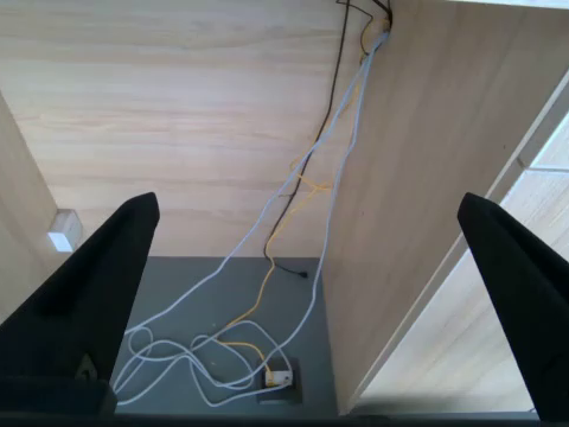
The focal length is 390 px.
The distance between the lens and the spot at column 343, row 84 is 80.2 centimetres.
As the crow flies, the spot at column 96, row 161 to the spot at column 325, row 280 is 65.2 centimetres.
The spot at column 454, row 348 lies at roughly 61.1 centimetres from the camera.
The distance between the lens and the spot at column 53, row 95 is 81.5 centimetres.
